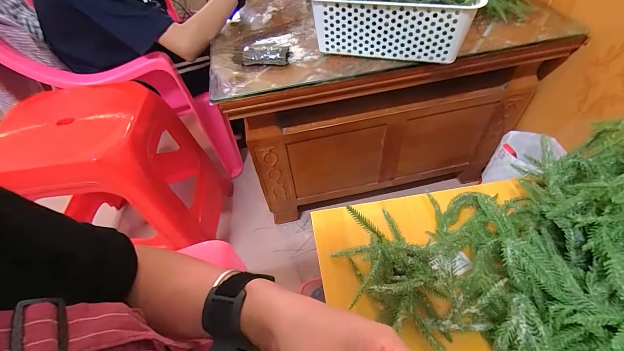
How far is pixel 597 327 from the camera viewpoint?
255mm

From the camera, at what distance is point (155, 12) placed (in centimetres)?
68.2

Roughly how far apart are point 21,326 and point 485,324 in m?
0.378

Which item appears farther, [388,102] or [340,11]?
[388,102]

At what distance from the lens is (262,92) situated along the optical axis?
585 millimetres

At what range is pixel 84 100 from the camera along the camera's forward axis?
0.732 metres

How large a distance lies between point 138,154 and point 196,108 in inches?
16.07

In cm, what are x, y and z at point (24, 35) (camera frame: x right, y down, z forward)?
(-70.5, -34.2, 74.4)

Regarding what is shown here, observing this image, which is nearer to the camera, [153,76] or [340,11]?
[340,11]

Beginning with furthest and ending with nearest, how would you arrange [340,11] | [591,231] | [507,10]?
1. [507,10]
2. [340,11]
3. [591,231]

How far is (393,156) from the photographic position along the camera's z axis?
0.829 metres

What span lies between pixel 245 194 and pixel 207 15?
0.598 m

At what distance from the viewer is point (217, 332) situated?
23.1cm

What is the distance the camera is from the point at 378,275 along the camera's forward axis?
338mm

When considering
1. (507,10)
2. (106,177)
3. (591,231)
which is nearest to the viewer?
(591,231)

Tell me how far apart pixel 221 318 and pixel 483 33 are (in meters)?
0.744

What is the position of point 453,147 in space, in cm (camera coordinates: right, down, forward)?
(40.3, -7.9, 86.3)

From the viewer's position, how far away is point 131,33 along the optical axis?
0.716 m

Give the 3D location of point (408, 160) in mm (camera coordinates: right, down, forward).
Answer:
(272, -43, 853)

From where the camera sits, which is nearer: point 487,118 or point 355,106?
point 355,106

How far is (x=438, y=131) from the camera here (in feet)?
2.663

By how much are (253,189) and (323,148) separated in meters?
0.453

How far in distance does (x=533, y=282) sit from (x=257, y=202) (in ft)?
2.984
